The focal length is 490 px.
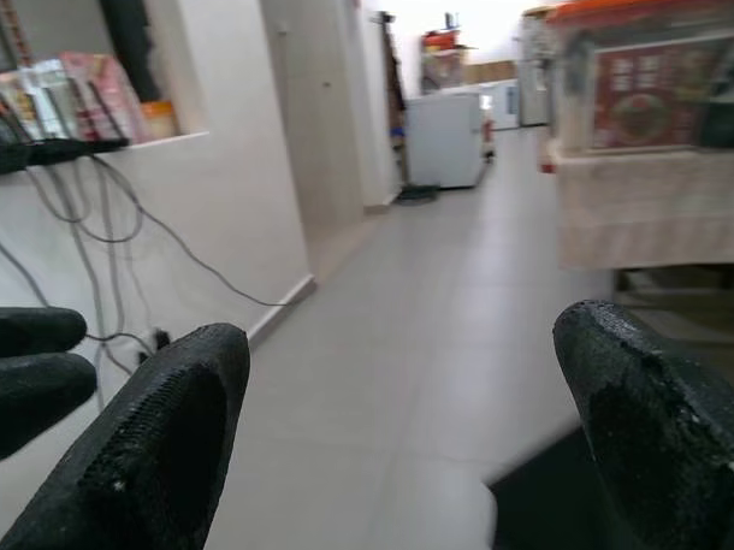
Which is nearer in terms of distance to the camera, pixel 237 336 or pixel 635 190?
pixel 237 336

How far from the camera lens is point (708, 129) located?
0.932 meters

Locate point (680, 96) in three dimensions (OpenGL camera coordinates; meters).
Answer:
(0.598, 0.340, -0.928)

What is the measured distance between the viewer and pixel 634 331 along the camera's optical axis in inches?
3.17

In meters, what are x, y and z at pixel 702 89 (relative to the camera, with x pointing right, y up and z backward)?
(0.629, 0.348, -0.915)

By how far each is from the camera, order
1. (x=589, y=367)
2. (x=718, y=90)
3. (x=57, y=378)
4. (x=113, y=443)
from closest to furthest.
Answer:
(x=113, y=443)
(x=589, y=367)
(x=57, y=378)
(x=718, y=90)

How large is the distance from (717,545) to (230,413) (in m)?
0.073

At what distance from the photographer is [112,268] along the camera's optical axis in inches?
52.29

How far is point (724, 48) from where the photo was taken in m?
0.889

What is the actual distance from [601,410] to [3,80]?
1.423m

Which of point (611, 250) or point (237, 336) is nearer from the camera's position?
point (237, 336)

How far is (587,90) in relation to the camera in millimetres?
968

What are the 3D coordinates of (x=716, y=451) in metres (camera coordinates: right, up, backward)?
(0.042, -0.021, -0.059)

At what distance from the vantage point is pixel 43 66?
3.880ft

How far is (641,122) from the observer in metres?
0.961

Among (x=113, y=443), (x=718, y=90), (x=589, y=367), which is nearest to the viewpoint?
(x=113, y=443)

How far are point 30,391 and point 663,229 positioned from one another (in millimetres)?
1102

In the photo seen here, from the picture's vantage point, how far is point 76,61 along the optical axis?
126.7 centimetres

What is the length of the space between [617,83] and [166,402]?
1094 millimetres

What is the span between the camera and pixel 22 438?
0.169 metres

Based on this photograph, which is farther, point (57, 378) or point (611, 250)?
point (611, 250)

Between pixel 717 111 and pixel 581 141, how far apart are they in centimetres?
23.6

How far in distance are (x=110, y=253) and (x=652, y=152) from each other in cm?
133.1
